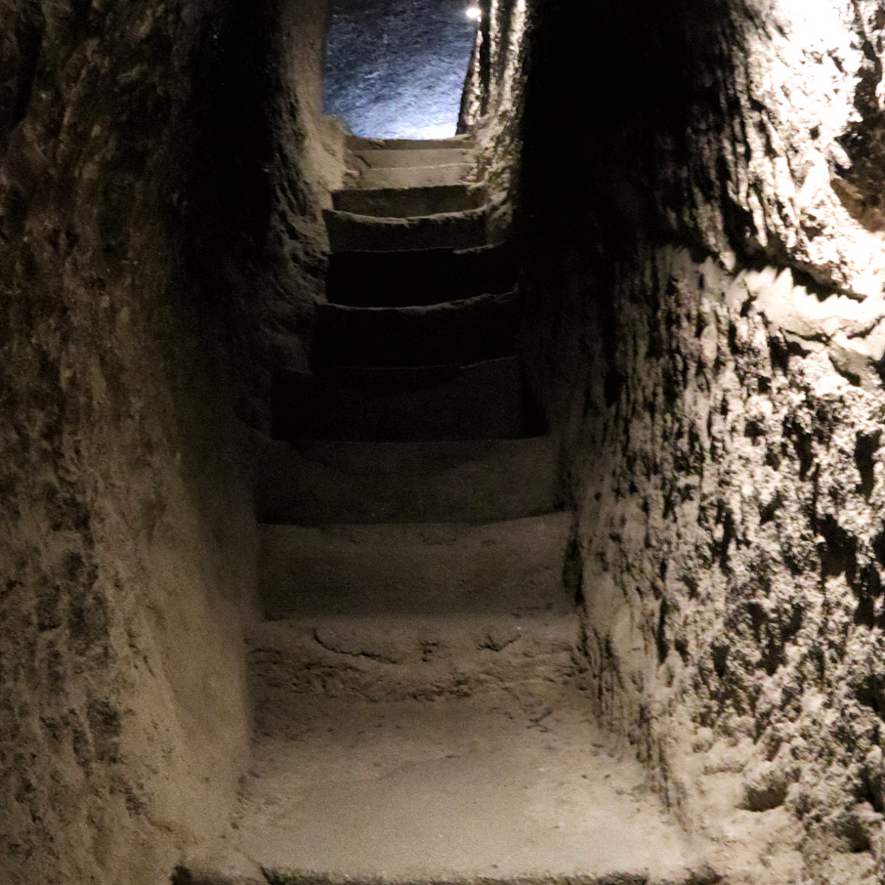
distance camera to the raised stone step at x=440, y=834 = 2.419 m
